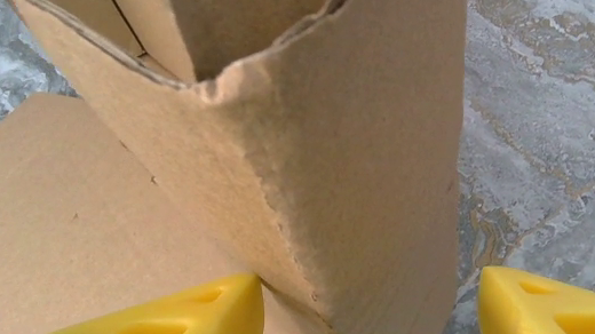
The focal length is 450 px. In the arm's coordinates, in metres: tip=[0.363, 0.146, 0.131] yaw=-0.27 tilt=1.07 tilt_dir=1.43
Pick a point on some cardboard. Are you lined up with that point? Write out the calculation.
Cardboard: at (296, 118)
Where the gripper would land if it went straight down: (370, 290)
Error right in the picture ~ 0.003 m
Error up in the picture ~ 0.007 m
Picture right, in the arm's axes = (cos(yaw), sin(yaw)) = (cos(-0.27), sin(-0.27)) = (0.964, -0.267)
Picture up, in the arm's axes = (-sin(yaw), cos(yaw)) = (0.267, 0.964)
Move = error right * picture right + error up * picture up = 0.003 * (0.964, -0.267) + 0.007 * (0.267, 0.964) = (0.005, 0.006) m
Target = tip + move = (0.363, 0.146) + (0.005, 0.006) = (0.368, 0.152) m
Length of the move = sqrt(0.005**2 + 0.006**2) = 0.008 m
Lined up (within 0.02 m)? 0.008 < 0.02, so yes
